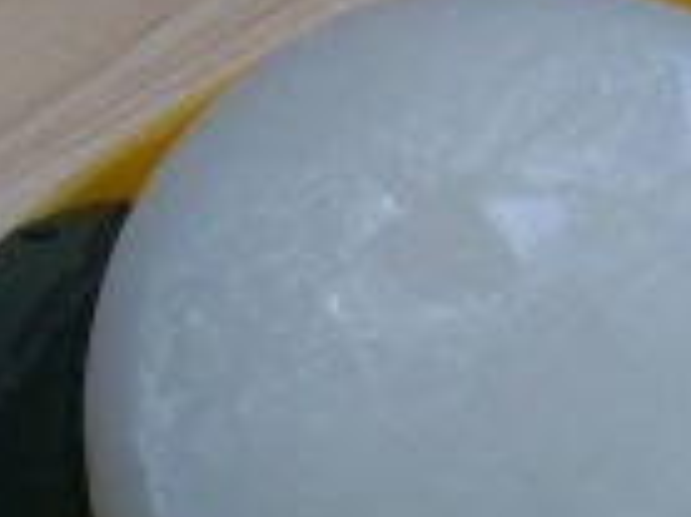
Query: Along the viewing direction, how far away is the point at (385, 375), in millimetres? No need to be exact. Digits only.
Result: 71
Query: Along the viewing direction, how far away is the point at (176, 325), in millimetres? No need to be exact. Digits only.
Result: 75
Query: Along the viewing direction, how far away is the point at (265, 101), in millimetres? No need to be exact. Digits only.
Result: 82
